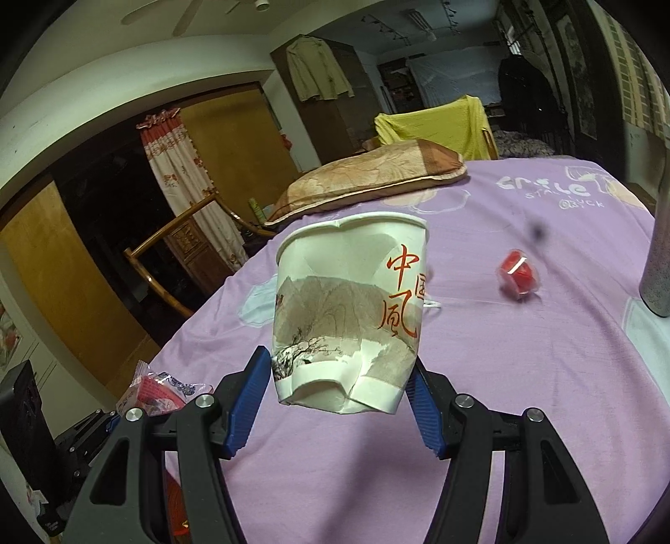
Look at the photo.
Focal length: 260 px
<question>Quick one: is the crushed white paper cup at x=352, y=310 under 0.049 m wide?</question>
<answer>no</answer>
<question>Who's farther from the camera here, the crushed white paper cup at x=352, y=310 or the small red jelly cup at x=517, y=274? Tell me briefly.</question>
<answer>Probably the small red jelly cup.</answer>
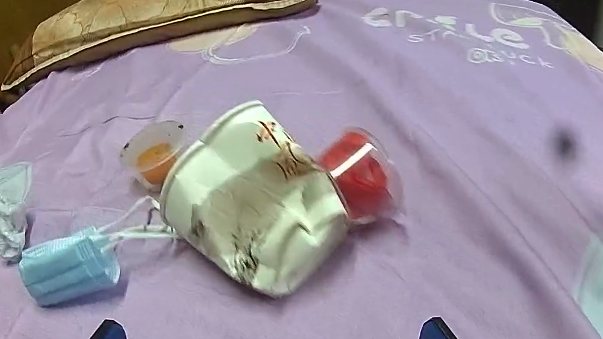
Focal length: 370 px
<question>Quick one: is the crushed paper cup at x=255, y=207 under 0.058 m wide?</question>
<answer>no</answer>
